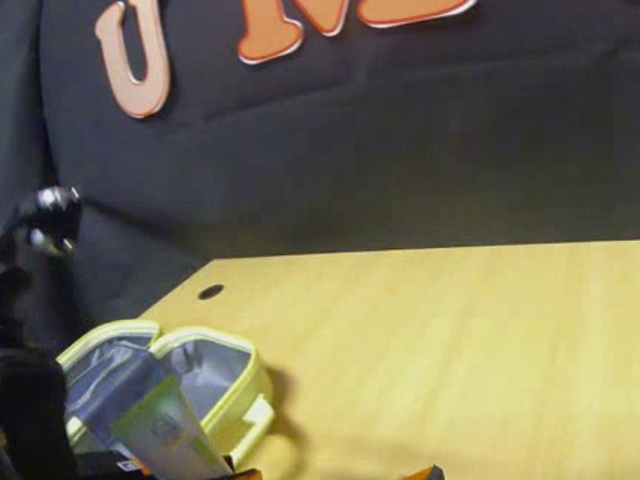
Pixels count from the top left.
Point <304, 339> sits 0.618 m from the camera.
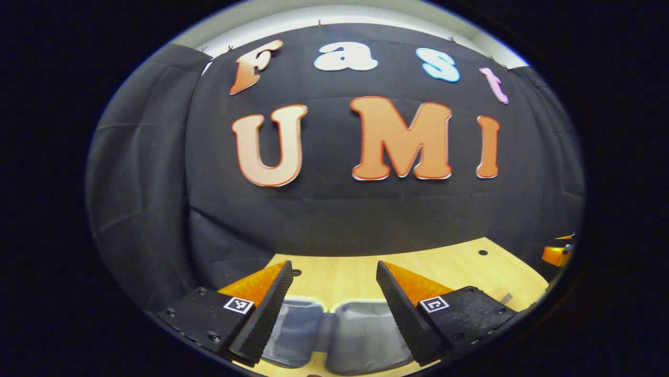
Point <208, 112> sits 0.497 m from the camera.
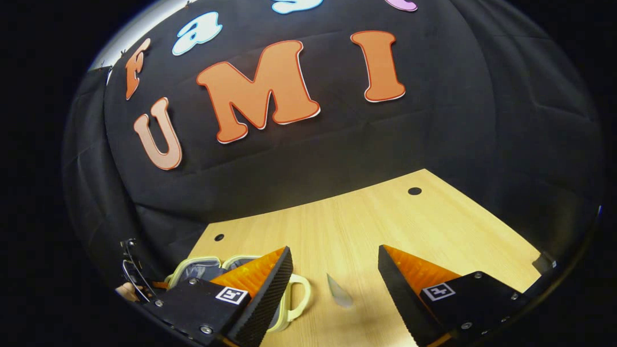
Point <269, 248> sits 0.570 m from the camera.
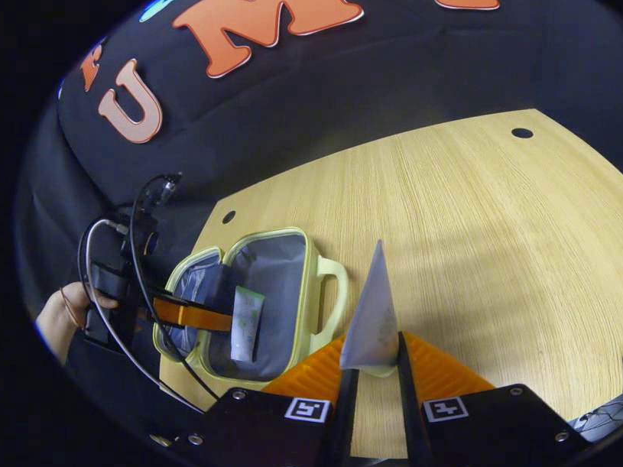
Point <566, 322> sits 0.160 m from the camera.
